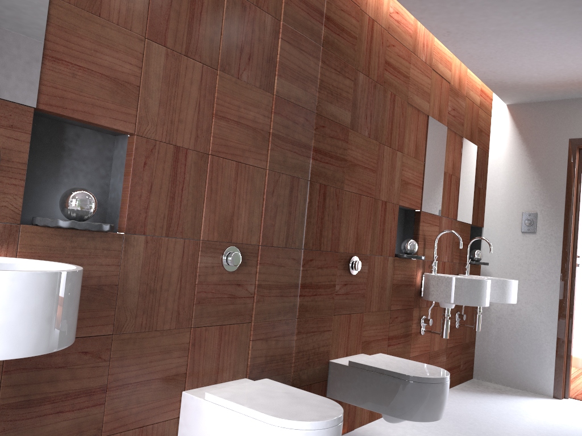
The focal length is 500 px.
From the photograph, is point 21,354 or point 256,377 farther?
point 256,377

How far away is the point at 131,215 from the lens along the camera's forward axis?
1612 mm

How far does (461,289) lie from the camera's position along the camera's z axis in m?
1.84

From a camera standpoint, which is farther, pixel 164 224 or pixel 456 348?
pixel 456 348

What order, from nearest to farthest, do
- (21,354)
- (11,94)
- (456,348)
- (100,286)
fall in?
(21,354) < (11,94) < (100,286) < (456,348)

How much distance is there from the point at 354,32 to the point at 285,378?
158 centimetres

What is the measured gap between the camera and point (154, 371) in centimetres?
171

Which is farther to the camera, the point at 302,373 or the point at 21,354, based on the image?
the point at 302,373

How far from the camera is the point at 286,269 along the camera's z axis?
2.22 m

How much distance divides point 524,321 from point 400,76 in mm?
1063

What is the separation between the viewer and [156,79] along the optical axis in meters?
1.67

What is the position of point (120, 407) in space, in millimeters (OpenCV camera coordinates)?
(-543, 605, 1608)

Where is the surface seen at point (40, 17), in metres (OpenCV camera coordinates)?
(-0.68, -0.54, 1.37)

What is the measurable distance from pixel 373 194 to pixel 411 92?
0.44 metres

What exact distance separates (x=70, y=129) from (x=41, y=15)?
1.11 feet

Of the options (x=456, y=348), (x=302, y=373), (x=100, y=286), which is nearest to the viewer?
(x=100, y=286)

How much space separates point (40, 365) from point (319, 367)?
116 centimetres

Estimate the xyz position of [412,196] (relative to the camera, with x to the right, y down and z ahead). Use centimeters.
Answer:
(48, -9, 200)

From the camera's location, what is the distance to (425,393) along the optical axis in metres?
1.89

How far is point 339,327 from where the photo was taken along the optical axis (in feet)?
7.04

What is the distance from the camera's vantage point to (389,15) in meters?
2.15

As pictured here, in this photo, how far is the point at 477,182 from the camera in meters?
1.85

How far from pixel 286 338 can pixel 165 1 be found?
1431 millimetres
